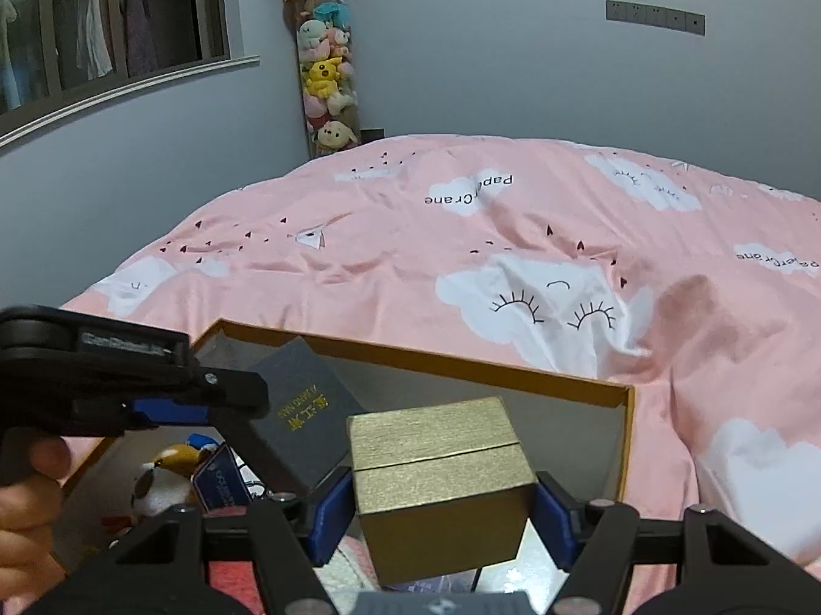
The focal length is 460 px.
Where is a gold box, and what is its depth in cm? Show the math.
Pixel: (443, 479)
Opposite edges: (356, 502), (535, 478)
Apparent size = sqrt((535 - 356)**2 + (502 - 478)**2) = 181 px
Real size ~ 5.4 cm
Distance from the camera = focal length * real size / apparent size = 460 * 5.4 / 181 = 13.7 cm
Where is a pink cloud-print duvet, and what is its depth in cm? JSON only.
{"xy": [771, 325], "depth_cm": 29.2}
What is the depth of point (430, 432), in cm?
14.9
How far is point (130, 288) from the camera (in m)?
0.536
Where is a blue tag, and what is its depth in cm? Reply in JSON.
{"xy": [220, 487], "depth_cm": 25.3}
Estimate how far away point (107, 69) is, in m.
1.078
